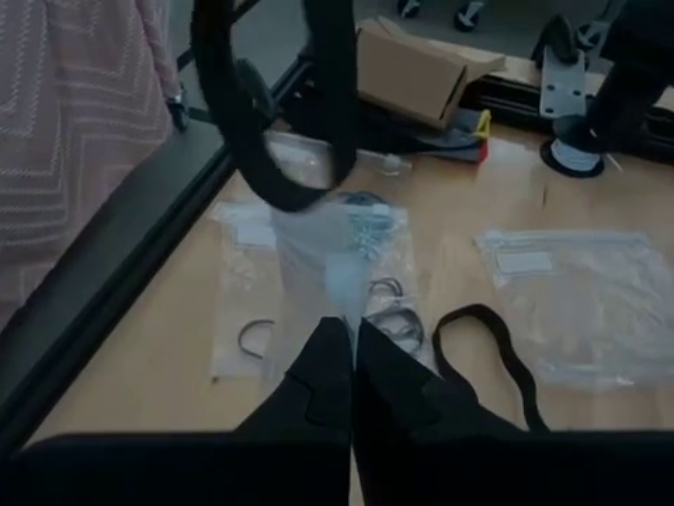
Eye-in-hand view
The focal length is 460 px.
1. how far apart the point at column 118, row 114 and the point at column 364, row 45
In millimetres, please. Number only.
945
2. Is the point at column 364, row 45 nearer to the point the photo was taken from than the point at column 9, row 356?
Yes.
3. Need depth of the point at column 608, row 333 from the camera. In millimetres, please. Number only.
366
